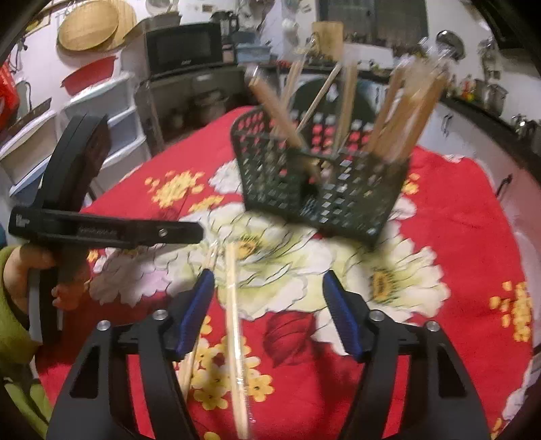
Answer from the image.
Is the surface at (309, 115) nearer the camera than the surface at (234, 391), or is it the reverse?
surface at (234, 391)

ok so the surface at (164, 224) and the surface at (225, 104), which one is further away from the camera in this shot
surface at (225, 104)

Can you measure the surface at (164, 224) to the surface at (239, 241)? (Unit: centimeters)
9.9

